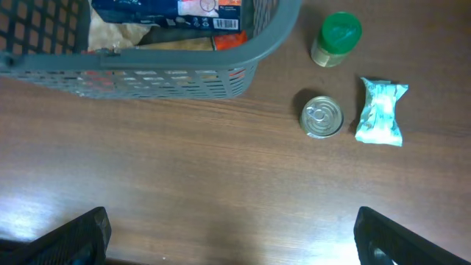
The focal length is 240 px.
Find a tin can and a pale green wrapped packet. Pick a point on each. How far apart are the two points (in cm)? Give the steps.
Tin can: pixel (321, 118), depth ~ 43.8 cm
Pale green wrapped packet: pixel (380, 110), depth ~ 43.1 cm
Offset in the image plane ~ 10.6 cm
Depth offset = 43.8 - 43.1 = 0.7 cm
Total distance = sqrt(offset in the image plane**2 + depth offset**2) = sqrt(10.6**2 + 0.7**2) = 10.6 cm
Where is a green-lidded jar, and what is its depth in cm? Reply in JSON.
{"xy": [336, 38], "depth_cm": 39.9}
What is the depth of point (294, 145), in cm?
46.5
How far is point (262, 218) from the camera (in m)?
0.45
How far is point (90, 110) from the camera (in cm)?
50.4
